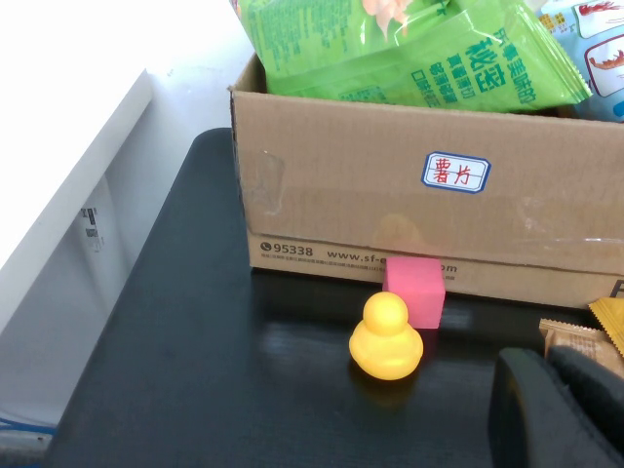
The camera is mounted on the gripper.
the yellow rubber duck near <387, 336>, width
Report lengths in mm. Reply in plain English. The width of the yellow rubber duck near <387, 336> is 44 mm.
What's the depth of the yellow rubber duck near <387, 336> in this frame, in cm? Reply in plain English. The yellow rubber duck near <387, 336> appears at a camera distance of 36.8 cm.
